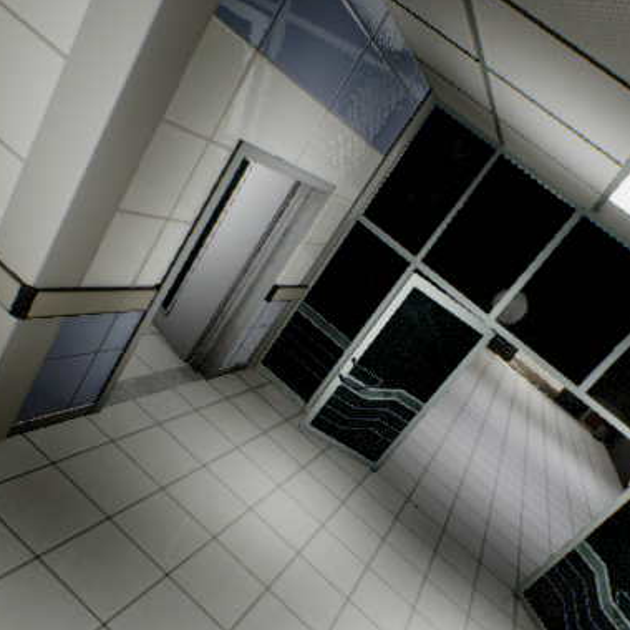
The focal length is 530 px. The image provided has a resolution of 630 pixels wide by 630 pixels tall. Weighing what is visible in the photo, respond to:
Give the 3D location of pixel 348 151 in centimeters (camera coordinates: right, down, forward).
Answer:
(30, -128, 454)

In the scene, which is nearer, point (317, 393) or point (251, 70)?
point (251, 70)

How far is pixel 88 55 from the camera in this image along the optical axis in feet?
8.07

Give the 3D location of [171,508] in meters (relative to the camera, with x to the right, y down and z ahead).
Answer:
(-0.97, 1.33, 3.52)

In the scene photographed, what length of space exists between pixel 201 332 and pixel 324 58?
2649 mm

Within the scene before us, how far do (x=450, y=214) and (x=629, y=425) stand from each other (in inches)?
102

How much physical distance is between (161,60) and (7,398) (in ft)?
6.42

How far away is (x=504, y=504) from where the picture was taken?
697 cm

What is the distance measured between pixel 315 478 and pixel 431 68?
3.52m

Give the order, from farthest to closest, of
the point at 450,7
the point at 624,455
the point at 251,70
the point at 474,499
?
the point at 624,455
the point at 474,499
the point at 251,70
the point at 450,7

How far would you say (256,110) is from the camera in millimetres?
3253

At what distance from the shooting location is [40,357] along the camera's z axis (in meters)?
3.06

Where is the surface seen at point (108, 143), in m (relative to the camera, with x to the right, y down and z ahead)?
(-0.89, -0.72, 2.53)

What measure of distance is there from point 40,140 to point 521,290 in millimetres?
3988

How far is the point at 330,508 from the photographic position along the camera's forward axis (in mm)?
4558

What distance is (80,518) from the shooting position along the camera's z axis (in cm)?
307

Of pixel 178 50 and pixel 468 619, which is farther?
pixel 468 619

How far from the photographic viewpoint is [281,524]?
3991 mm

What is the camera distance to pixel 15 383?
303cm

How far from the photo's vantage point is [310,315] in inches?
228

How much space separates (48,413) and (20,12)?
219 centimetres

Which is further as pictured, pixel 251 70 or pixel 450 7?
pixel 251 70

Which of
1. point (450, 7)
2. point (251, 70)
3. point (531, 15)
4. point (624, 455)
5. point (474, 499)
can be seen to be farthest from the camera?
point (624, 455)
